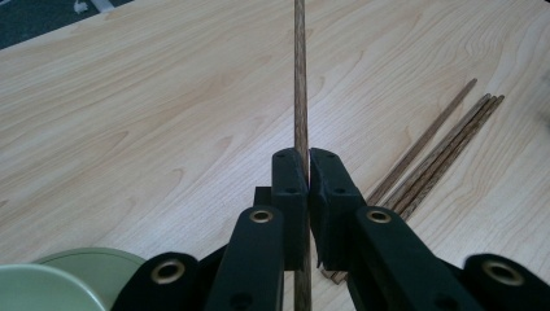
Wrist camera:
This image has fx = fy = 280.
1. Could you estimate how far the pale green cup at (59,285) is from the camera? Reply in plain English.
Seen from the camera, the pale green cup at (59,285) lies at a depth of 134 mm.
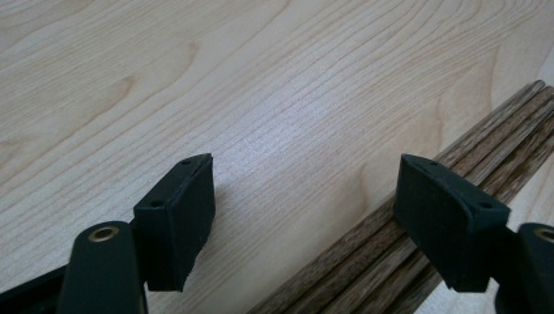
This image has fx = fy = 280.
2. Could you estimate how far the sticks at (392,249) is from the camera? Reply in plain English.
Seen from the camera, the sticks at (392,249) lies at a depth of 101 mm.
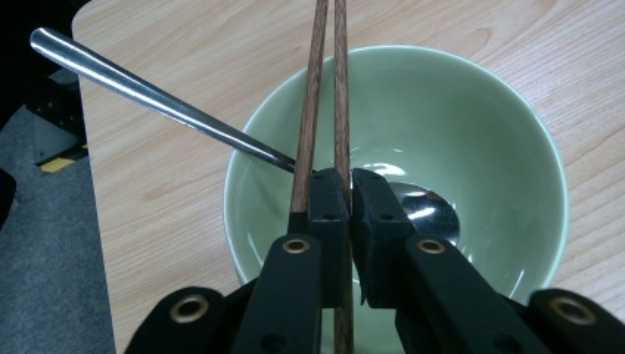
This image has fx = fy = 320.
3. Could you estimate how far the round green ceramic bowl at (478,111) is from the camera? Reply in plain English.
Seen from the camera, the round green ceramic bowl at (478,111) lies at a depth of 132 mm.
